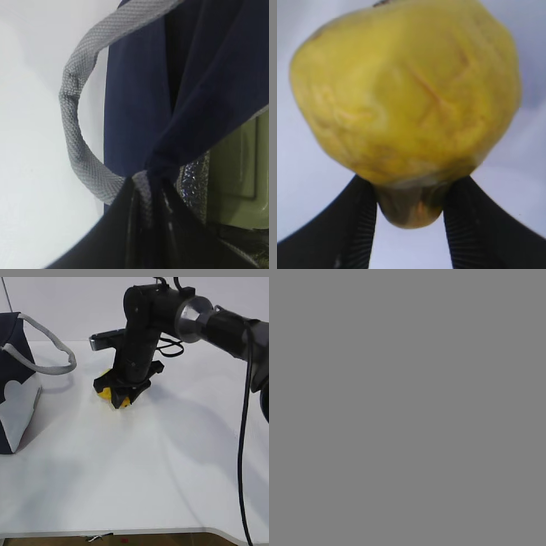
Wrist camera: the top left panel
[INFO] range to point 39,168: 0.26 metres
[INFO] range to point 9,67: 0.25 metres
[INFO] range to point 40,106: 0.26 metres
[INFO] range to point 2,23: 0.25 metres
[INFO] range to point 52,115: 0.26 metres
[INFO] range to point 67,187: 0.26 metres
